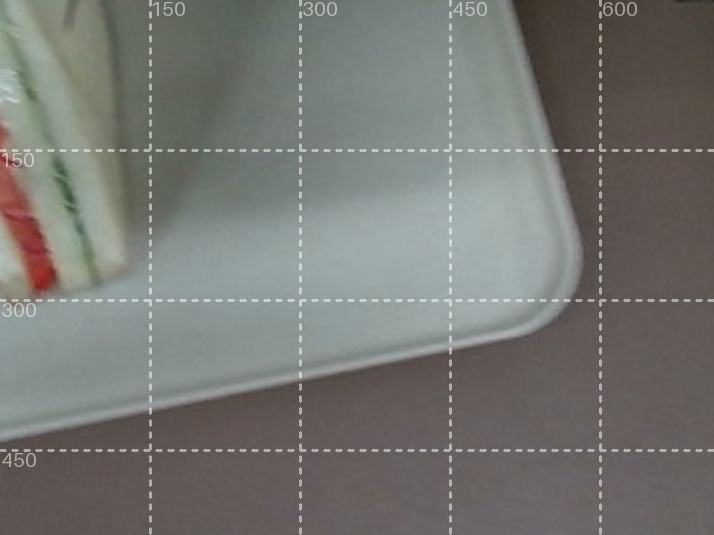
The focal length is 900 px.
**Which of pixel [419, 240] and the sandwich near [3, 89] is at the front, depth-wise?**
The sandwich near [3, 89] is in front.

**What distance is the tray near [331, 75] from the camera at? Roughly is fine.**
372 millimeters or so.

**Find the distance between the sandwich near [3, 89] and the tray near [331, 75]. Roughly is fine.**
About 133 millimeters apart.

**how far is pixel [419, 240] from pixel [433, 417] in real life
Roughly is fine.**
About 69 millimeters, straight-line.

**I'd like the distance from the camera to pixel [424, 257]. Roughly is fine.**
354 millimeters or so.

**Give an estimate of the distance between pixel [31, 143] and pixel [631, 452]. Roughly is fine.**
They're about 244 millimeters apart.

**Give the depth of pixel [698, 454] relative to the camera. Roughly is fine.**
I'd estimate 339 millimeters.

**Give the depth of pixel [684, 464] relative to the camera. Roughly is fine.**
I'd estimate 338 millimeters.

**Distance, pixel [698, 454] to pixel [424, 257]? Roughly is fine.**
About 126 millimeters, straight-line.

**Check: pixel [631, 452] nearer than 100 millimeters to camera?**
No

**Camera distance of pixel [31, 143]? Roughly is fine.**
I'd say 307 millimeters.

